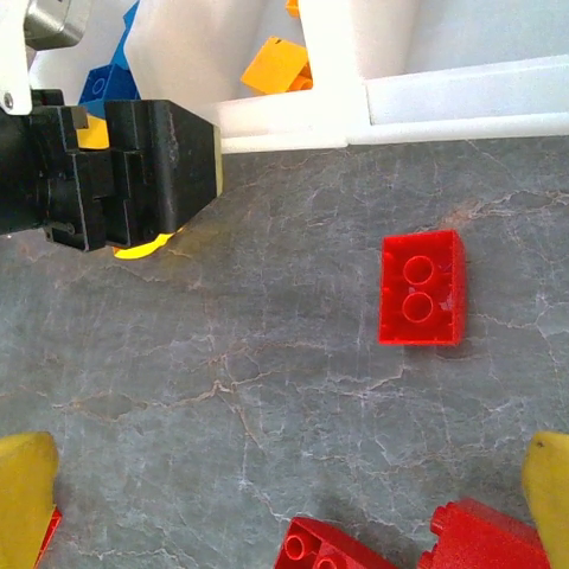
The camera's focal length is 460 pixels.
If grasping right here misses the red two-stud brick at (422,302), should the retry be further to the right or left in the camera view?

right

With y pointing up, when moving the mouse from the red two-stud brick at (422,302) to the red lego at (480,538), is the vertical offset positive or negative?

negative

